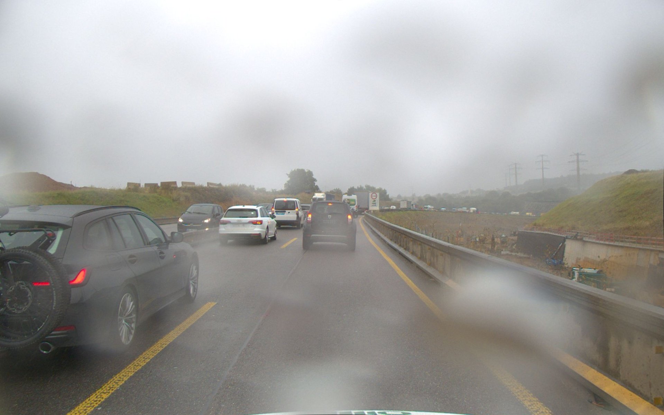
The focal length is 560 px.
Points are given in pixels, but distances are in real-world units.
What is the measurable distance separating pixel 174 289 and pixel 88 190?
4822 cm

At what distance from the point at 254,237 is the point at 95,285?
50.2 feet

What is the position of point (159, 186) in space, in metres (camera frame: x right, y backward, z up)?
(-24.02, -75.21, 2.25)

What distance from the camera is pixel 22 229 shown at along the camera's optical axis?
4160 mm

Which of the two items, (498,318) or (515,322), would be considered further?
(498,318)

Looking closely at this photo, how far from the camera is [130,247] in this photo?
6149mm

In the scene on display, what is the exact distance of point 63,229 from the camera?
4449 mm

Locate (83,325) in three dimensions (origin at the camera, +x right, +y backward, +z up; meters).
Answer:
(-2.07, -4.55, -0.94)

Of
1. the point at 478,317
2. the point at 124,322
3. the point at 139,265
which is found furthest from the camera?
the point at 478,317

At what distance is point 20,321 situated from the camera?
12.3 feet

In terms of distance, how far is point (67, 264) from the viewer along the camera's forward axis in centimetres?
440

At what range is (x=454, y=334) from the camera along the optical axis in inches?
323

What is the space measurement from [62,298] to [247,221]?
15.6 metres

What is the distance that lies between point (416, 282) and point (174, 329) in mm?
7025

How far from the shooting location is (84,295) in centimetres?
431

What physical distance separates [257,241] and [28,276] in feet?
52.9

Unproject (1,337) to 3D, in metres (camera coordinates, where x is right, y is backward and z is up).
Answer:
(-2.45, -4.08, -0.93)

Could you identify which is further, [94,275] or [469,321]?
[469,321]

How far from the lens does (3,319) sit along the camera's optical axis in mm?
3962

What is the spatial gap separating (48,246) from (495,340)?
4.92m

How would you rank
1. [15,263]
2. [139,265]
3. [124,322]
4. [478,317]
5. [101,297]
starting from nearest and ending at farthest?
[15,263] < [101,297] < [124,322] < [139,265] < [478,317]

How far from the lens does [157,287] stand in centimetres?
649

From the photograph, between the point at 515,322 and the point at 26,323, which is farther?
the point at 515,322
